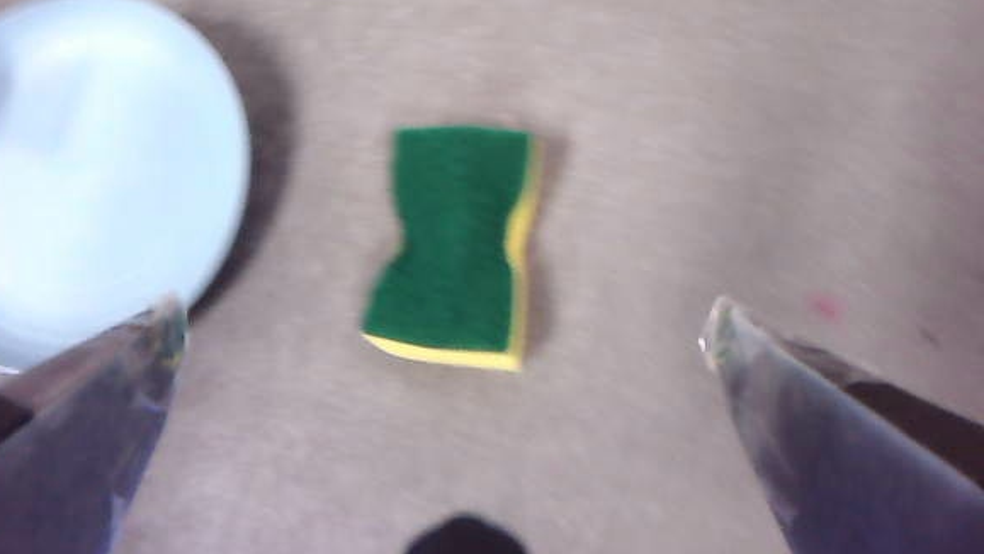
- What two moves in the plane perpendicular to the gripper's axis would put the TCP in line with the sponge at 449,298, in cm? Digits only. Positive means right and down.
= -0.1, 9.2
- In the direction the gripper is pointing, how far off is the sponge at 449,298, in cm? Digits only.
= 16.4
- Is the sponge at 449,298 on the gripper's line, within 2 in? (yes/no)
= no
